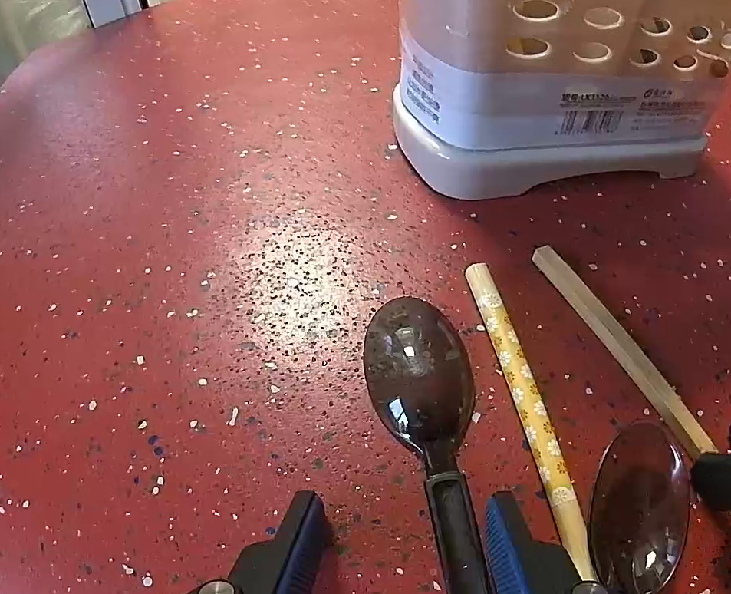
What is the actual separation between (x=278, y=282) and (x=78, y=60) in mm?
400

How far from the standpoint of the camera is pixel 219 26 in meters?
0.340

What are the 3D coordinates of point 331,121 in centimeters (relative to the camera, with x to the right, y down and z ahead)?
(-1.8, -8.9, 22.7)

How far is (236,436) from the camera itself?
0.135 m

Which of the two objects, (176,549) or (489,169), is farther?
(489,169)

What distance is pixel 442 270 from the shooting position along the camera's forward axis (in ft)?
0.546

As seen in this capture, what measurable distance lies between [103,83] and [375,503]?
0.364 meters

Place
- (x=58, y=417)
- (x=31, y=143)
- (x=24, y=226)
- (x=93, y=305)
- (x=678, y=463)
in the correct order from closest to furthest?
(x=678, y=463) < (x=58, y=417) < (x=93, y=305) < (x=24, y=226) < (x=31, y=143)

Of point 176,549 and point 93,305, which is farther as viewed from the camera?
point 93,305

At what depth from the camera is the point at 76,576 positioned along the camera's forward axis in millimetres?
111

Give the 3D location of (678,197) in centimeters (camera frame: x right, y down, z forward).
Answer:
(14.6, -5.5, 18.9)

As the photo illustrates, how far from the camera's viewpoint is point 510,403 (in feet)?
0.445

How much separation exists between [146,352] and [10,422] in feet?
0.228

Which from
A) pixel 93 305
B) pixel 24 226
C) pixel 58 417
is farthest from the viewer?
pixel 24 226

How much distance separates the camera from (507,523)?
3.72 inches

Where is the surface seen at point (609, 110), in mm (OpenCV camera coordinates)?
(92, -77, 158)

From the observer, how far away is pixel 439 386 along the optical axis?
5.25 inches

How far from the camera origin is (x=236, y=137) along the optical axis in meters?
0.227

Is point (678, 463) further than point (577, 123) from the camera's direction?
No

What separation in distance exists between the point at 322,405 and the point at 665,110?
181 mm

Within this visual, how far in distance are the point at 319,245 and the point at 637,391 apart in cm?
12.4

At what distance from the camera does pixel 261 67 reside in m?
0.275

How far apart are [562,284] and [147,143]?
0.223 m
